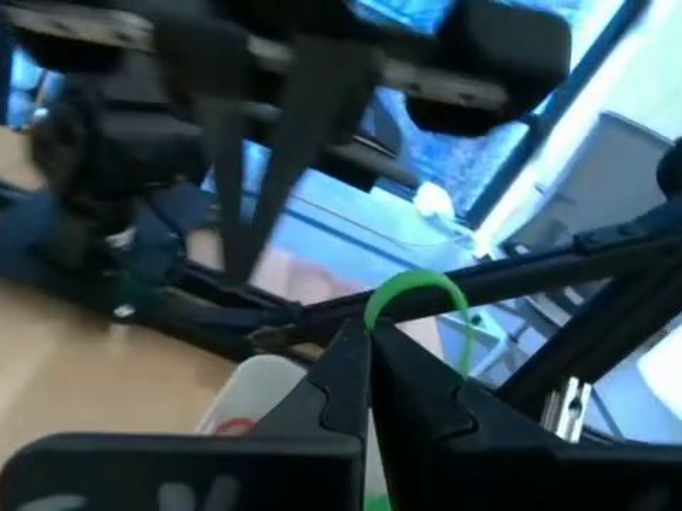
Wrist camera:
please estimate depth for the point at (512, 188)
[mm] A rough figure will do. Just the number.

2530

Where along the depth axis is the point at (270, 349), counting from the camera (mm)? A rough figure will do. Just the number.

348

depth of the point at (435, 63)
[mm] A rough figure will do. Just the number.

160

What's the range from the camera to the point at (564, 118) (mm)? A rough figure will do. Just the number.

2271

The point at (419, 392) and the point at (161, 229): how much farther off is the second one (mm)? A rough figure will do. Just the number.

319

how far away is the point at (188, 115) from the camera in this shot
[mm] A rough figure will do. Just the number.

168

